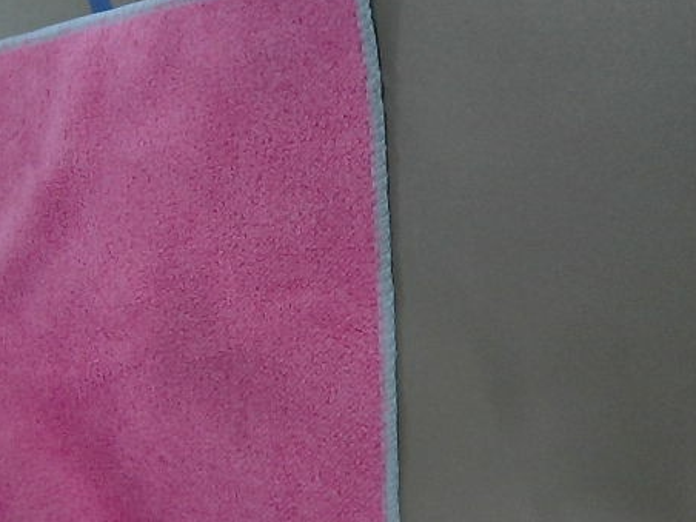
Which is nearer in depth, the point at (x=356, y=187) or the point at (x=672, y=476)?

point at (x=672, y=476)

From the camera, how far is the point at (x=670, y=168), in centimeters? No need to be exact.

20

Find the distance between the point at (x=475, y=505) and the point at (x=524, y=308). I need it in centimeters. No need to be exact.

6

Estimate the distance between the camera and the point at (x=122, y=499). I need it in centimeters. No need to be exact.

28

Depth of the point at (x=475, y=505) from the viewer, in centimeters? No need to be exact.

22

